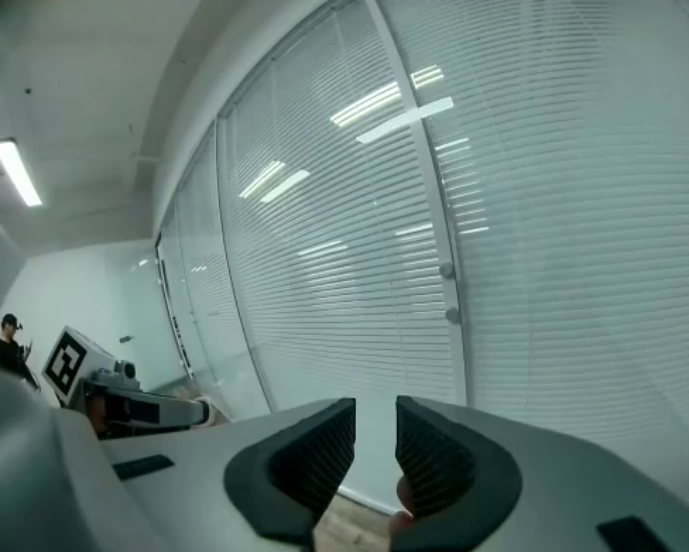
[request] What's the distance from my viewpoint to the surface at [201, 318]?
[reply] 164.8 centimetres.
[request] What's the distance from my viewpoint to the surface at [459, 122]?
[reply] 39.0 centimetres.
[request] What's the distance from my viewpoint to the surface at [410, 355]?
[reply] 53.6 centimetres.
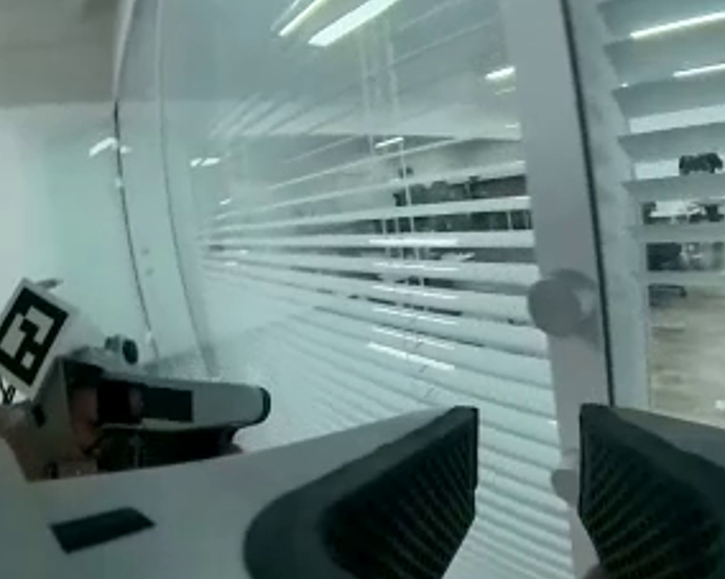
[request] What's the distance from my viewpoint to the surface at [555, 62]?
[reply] 17.4 centimetres.
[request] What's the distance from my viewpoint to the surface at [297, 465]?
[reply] 8.6 centimetres.
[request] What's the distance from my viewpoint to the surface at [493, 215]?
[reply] 24.9 centimetres.
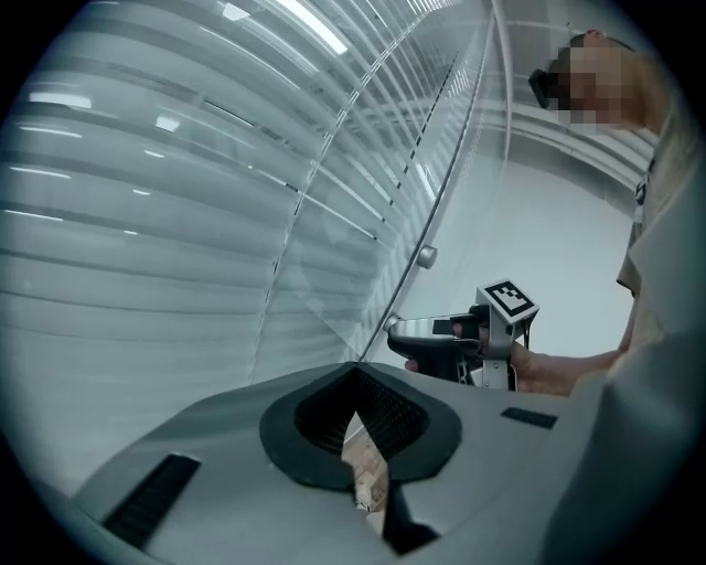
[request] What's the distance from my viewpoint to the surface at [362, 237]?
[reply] 17.8 centimetres.
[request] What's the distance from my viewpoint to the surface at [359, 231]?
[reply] 17.0 centimetres.
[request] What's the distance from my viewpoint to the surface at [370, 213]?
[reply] 16.8 centimetres.
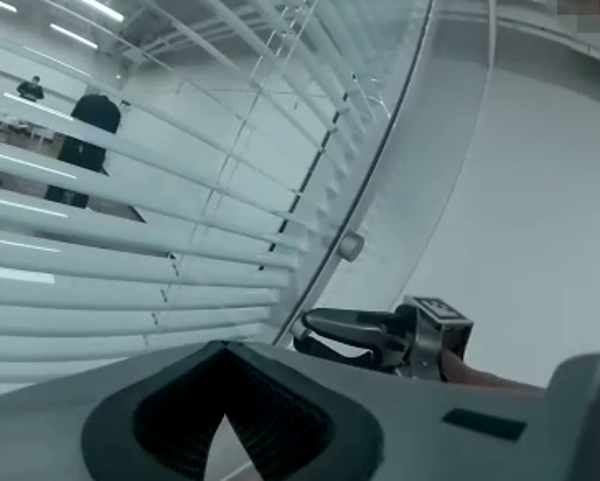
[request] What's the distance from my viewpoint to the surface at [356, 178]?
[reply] 29.1 centimetres.
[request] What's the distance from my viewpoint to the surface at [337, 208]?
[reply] 29.2 centimetres.
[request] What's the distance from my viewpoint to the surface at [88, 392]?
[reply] 4.8 centimetres.
